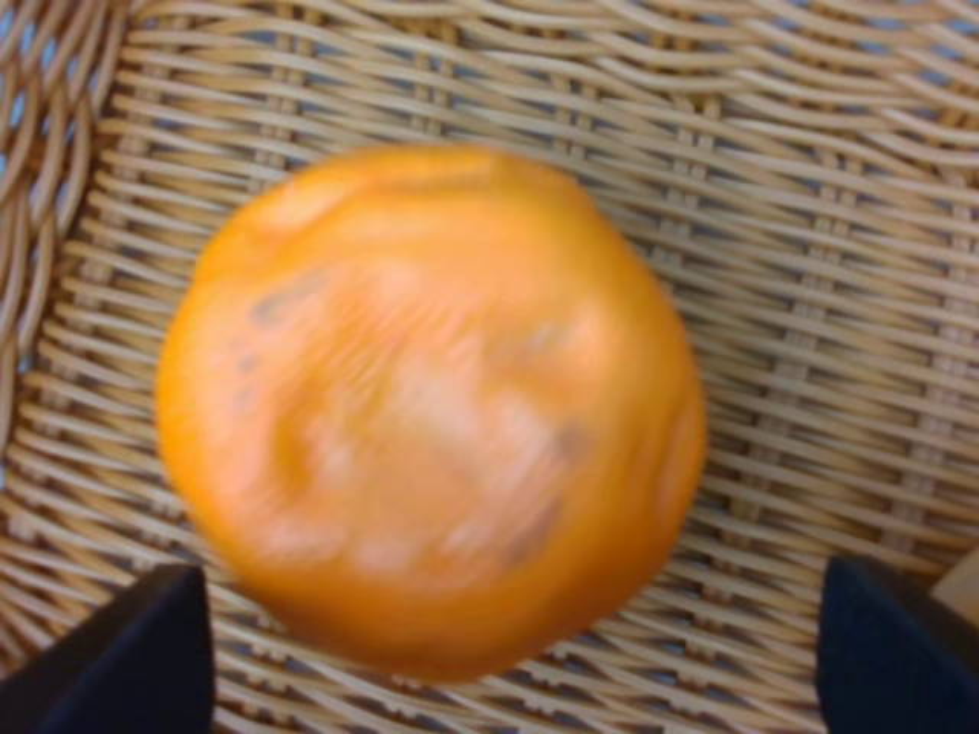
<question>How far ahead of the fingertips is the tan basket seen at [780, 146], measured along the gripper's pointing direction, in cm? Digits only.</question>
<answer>6.6</answer>
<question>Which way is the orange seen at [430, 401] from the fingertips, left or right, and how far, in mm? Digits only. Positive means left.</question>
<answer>11</answer>
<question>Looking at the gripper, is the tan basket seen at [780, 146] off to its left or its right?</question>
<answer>right</answer>
